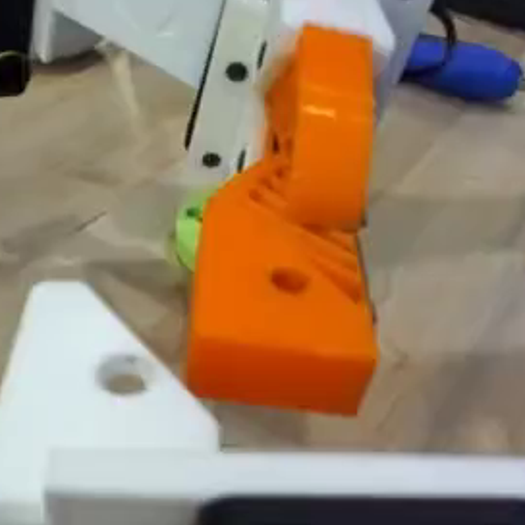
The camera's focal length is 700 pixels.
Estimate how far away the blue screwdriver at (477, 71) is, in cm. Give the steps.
True span ≈ 4.7 cm
Opposite edges: (468, 99), (486, 46)
Span in the image = √((486 - 468)² + (99 - 46)²) = 56 px
Depth = focal length × true span / span in the image = 700 × 4.7 / 56 = 58.8 cm
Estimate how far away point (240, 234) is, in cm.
16.8
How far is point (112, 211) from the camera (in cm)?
47.0
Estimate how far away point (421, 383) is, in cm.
36.6
